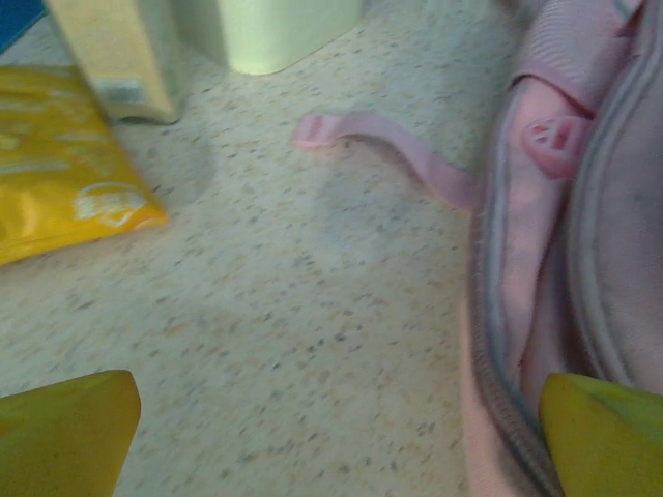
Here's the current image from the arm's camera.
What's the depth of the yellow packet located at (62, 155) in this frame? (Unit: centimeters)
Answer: 16.3
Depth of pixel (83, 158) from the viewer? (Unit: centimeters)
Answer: 16.7
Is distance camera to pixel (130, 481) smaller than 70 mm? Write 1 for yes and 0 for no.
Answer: 0
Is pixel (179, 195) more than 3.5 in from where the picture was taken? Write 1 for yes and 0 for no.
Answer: 1
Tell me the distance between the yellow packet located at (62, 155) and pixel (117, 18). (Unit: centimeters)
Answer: 6.3
